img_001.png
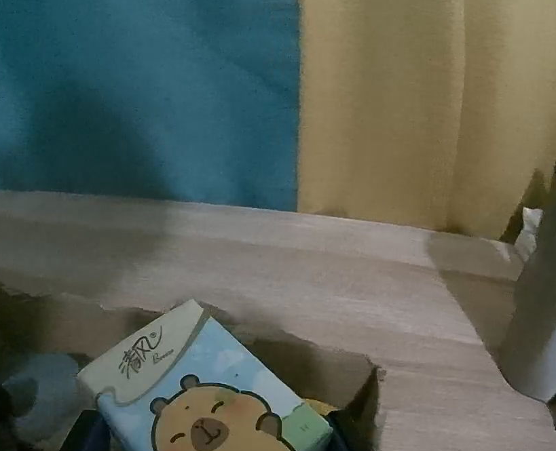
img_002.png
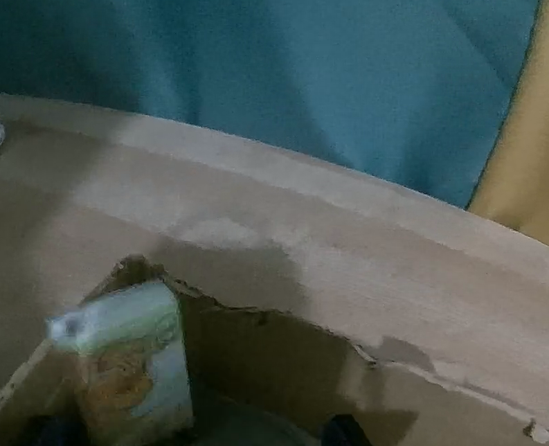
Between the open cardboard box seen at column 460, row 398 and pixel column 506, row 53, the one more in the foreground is the open cardboard box seen at column 460, row 398.
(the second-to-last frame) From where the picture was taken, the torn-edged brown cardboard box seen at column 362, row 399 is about 19.4 cm away.
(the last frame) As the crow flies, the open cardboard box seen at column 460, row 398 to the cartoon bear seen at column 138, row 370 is 12.1 cm.
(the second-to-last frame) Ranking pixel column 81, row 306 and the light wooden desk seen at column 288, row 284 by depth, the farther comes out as the light wooden desk seen at column 288, row 284.
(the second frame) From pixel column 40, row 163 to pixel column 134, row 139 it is 9.6 cm.
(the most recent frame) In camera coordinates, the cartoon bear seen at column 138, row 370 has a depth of 14.2 cm.
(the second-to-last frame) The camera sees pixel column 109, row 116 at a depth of 42.9 cm.
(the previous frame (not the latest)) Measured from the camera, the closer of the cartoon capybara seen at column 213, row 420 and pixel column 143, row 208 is the cartoon capybara seen at column 213, row 420.
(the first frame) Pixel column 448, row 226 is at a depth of 44.5 cm.
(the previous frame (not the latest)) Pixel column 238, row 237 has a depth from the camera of 41.9 cm.
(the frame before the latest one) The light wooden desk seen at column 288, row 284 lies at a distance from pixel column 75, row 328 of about 18.4 cm.
